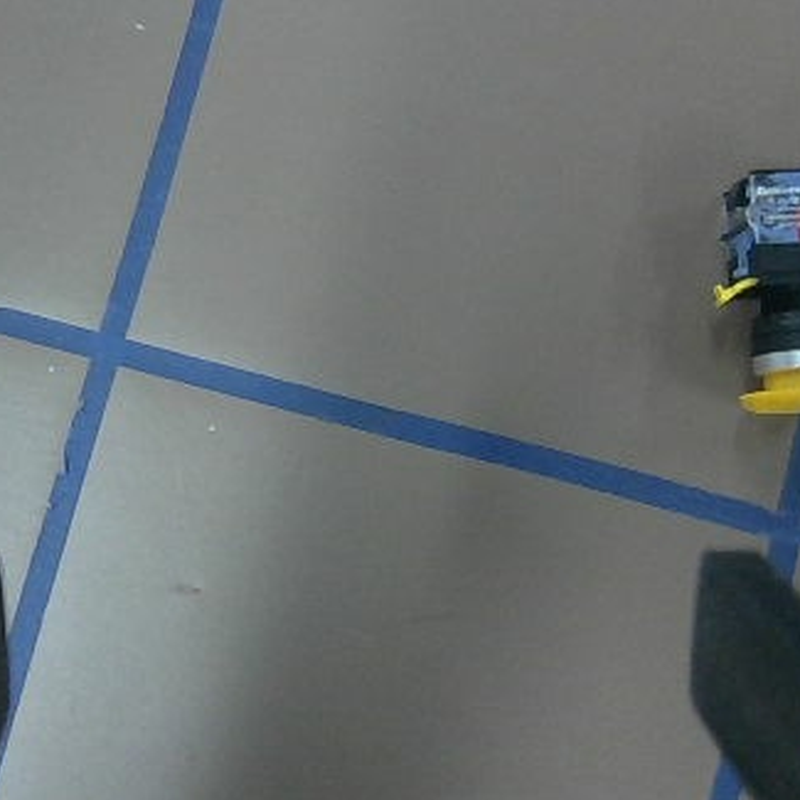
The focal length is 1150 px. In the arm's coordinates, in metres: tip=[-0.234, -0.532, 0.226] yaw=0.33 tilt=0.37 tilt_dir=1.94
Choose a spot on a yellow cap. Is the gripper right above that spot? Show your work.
Yellow cap: pixel (793, 392)
Spot straight below the gripper: (329, 537)
Error right in the image ~ 0.144 m
Error up in the image ~ 0.044 m
Image right, in the arm's axes = (cos(yaw), sin(yaw)) = (cos(0.33), sin(0.33)) = (0.946, 0.324)
Image up, in the arm's axes = (-sin(yaw), cos(yaw)) = (-0.324, 0.946)
Move = error right * image right + error up * image up = 0.144 * (0.946, 0.324) + 0.044 * (-0.324, 0.946) = (0.122, 0.088) m
Target = tip + move = (-0.234, -0.532) + (0.122, 0.088) = (-0.112, -0.444) m
Length of the move = sqrt(0.122**2 + 0.088**2) = 0.150 m
Lined up (within 0.02 m)? 0.150 >= 0.02, so no
